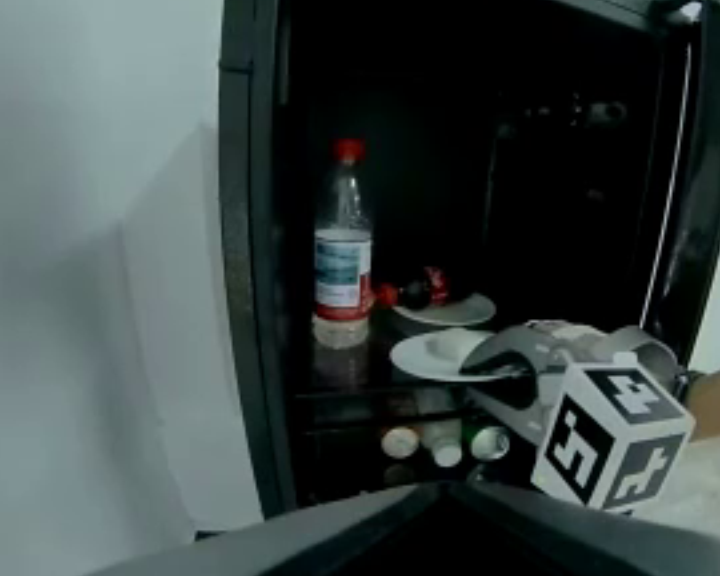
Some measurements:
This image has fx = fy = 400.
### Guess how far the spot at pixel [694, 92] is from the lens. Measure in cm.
21.3 cm

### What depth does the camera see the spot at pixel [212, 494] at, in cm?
68.4 cm

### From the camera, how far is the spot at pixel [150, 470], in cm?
57.7 cm

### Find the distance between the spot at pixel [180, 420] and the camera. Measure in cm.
61.4 cm

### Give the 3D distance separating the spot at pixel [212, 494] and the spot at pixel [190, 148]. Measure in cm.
58.8 cm

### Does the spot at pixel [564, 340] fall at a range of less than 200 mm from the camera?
nope

